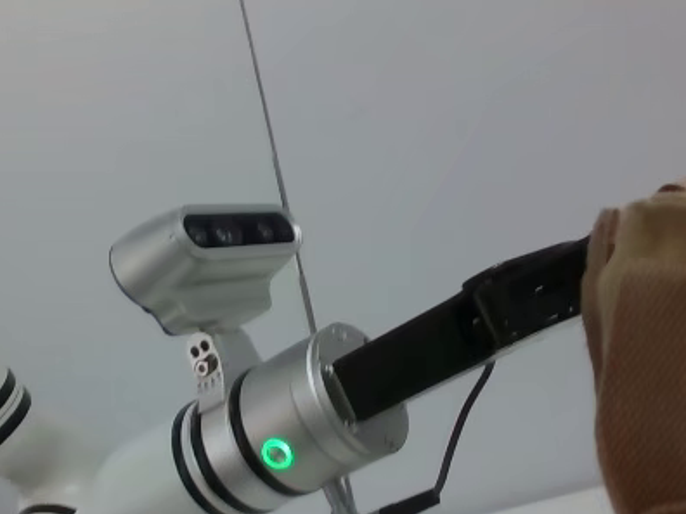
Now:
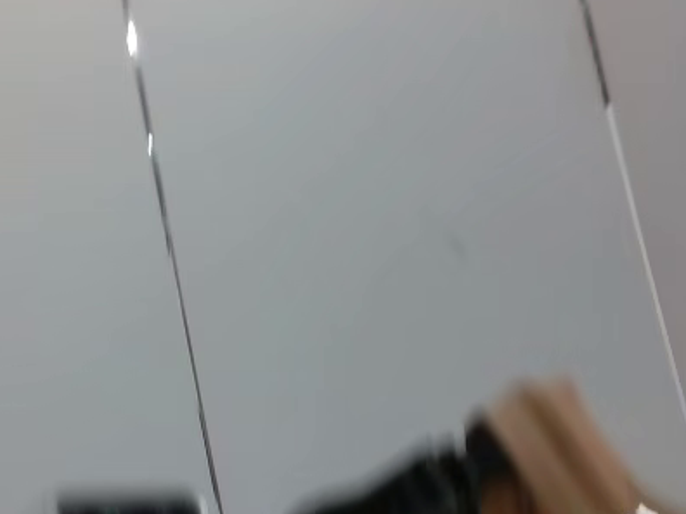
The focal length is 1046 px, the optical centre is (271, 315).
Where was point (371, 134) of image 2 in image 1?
out of view
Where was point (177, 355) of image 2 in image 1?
[240, 66]
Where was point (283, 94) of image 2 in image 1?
out of view
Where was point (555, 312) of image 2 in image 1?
[644, 6]
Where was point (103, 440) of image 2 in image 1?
[168, 156]
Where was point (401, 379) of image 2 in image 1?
[475, 86]
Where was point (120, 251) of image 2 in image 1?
out of view
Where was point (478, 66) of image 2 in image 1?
out of view
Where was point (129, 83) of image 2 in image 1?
out of view
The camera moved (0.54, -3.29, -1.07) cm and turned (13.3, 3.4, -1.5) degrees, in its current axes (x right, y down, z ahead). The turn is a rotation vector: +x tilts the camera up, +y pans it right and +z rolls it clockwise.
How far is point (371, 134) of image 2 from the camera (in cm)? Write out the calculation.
Match in image 1: out of view, so can't triangulate
Depth by eye ≈ 87.4 cm
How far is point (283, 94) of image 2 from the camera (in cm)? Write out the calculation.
Match in image 1: out of view, so can't triangulate
Depth by eye ≈ 86.4 cm
